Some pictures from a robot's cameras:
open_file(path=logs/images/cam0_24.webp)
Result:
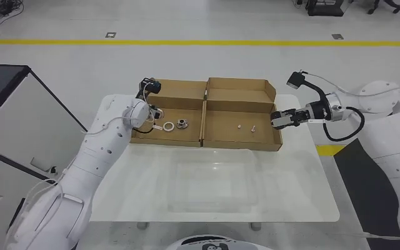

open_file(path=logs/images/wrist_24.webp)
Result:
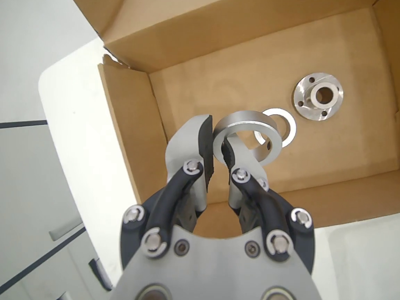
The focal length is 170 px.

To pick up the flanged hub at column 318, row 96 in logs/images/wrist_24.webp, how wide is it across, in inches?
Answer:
2.3in.
